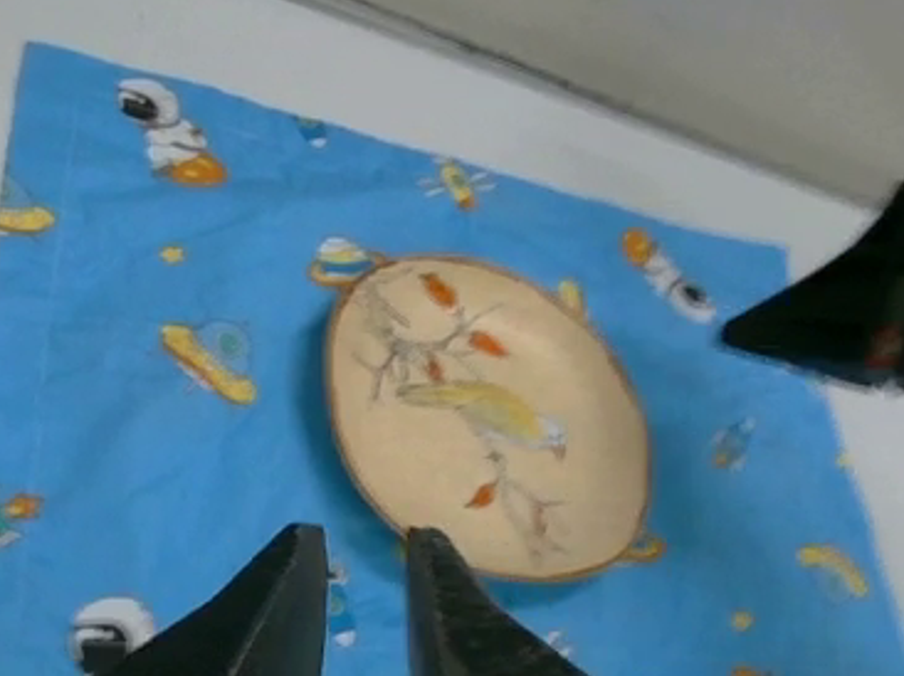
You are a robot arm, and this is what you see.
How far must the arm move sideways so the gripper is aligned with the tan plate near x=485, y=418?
Right: 55 millimetres
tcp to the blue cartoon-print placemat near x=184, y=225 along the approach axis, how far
325 millimetres
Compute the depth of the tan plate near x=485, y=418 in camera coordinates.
528 millimetres
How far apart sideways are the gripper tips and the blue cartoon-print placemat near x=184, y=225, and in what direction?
Left: 105 millimetres
